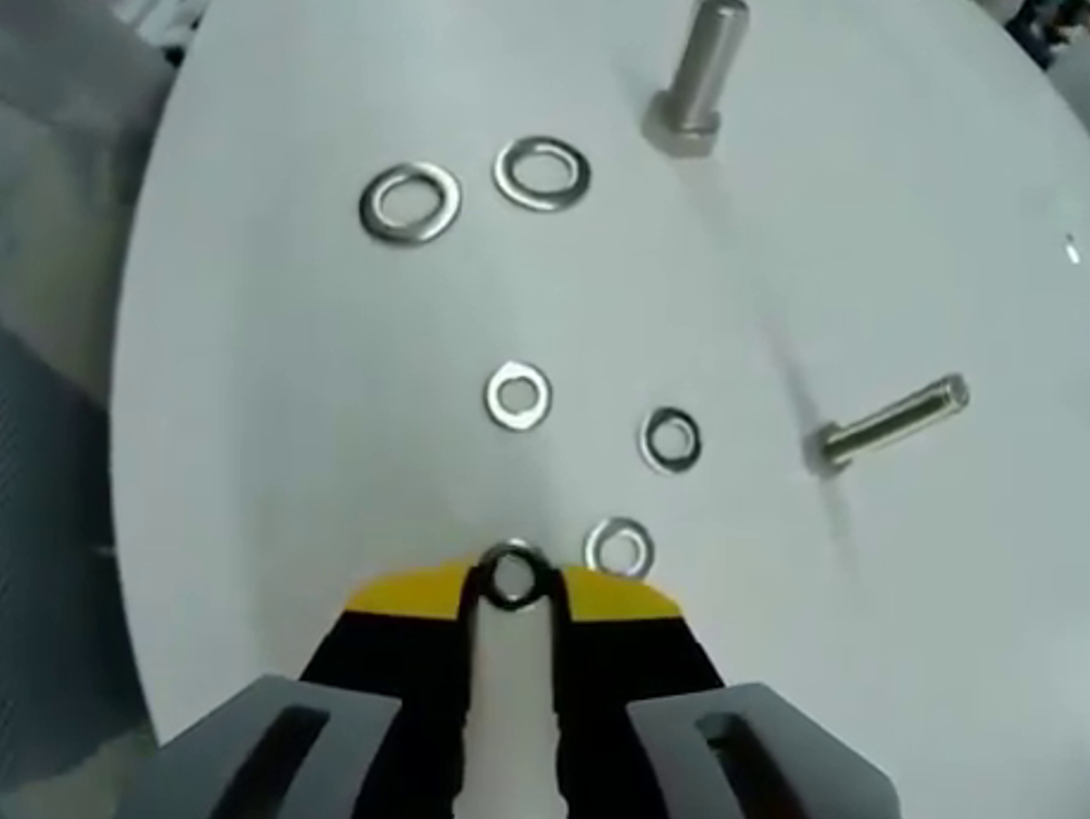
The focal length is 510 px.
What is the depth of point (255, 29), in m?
0.23
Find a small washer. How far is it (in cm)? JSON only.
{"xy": [534, 146], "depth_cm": 17.7}
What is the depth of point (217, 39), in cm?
22.6
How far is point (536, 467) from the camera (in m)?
0.13
